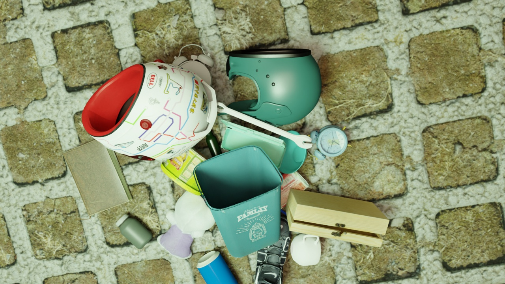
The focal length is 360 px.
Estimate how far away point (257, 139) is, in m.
0.96
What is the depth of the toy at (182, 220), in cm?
107.2
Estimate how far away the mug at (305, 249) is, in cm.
103.3
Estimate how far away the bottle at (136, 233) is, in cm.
109.8
